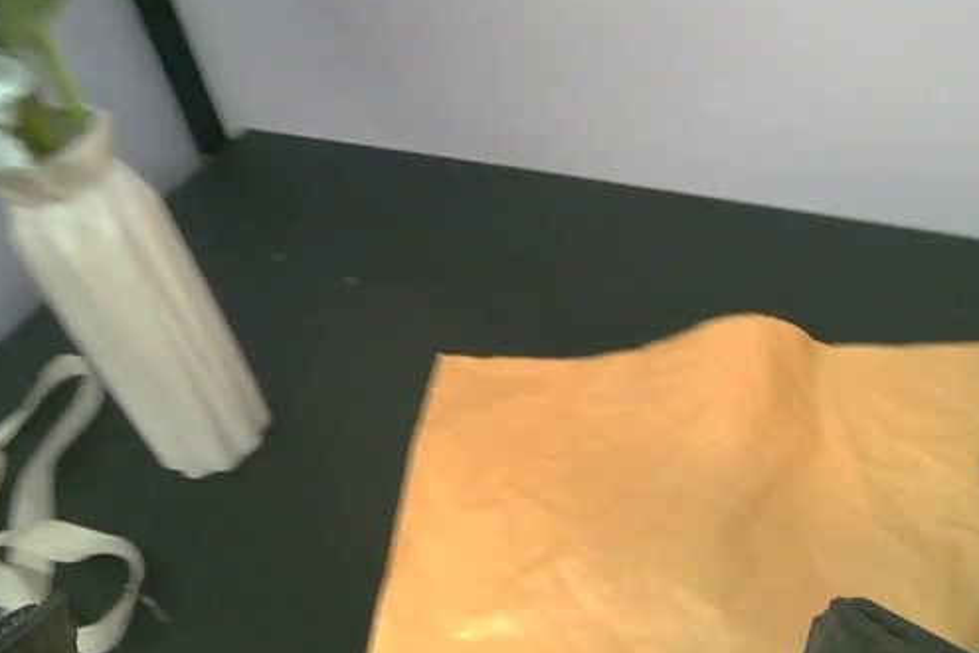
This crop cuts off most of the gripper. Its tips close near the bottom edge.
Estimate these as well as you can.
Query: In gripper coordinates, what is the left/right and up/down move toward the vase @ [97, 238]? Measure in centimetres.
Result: Left: 17.3 centimetres / down: 3.8 centimetres.
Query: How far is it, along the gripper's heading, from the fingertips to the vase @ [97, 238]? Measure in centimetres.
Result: 30.9 centimetres.
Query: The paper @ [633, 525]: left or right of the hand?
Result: Right.
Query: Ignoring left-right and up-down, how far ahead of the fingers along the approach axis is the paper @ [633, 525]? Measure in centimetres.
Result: 27.4 centimetres.
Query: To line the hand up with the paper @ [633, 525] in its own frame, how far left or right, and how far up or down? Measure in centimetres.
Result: Right: 10.8 centimetres / down: 18.7 centimetres.
